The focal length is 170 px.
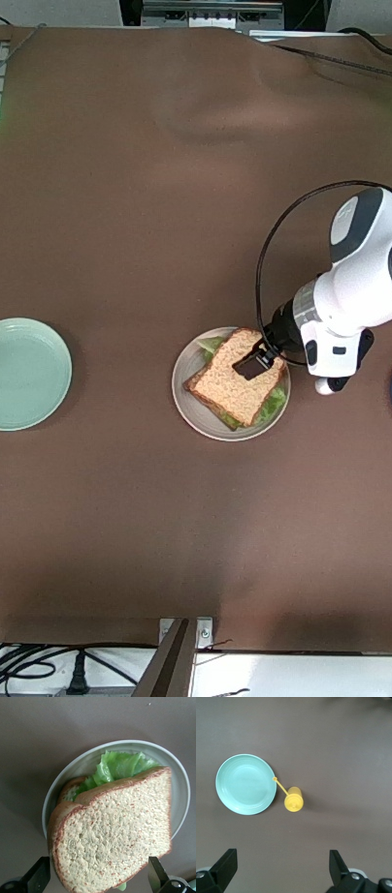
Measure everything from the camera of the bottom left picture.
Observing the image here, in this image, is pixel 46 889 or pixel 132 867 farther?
pixel 46 889

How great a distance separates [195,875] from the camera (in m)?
0.369

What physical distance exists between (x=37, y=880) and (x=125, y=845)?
82mm

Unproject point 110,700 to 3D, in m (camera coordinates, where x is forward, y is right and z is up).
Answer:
(0.178, 0.014, 0.101)

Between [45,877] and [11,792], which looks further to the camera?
[11,792]

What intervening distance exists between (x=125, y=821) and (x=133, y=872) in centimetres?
6.2

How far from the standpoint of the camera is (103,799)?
141mm

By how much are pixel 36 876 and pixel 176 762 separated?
18.9 centimetres

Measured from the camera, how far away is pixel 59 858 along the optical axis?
13.3 cm

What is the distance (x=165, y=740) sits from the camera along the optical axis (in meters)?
0.210

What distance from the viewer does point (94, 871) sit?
0.151 m

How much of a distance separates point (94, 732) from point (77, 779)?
0.057 meters

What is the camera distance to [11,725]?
0.171m

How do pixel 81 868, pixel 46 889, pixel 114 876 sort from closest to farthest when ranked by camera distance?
pixel 81 868
pixel 114 876
pixel 46 889

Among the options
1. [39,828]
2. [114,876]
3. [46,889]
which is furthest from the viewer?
[46,889]

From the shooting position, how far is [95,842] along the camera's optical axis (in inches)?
5.75

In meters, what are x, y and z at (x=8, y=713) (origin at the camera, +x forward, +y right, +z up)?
(0.167, -0.086, 0.078)

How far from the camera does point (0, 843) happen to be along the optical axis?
22.8cm

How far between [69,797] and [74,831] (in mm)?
60

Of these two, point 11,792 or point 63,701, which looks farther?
point 11,792

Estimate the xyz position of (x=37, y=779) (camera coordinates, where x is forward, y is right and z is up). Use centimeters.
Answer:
(20.0, -7.1, 1.8)

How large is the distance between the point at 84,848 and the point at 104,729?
0.131 metres

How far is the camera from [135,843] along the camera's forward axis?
16.7 cm
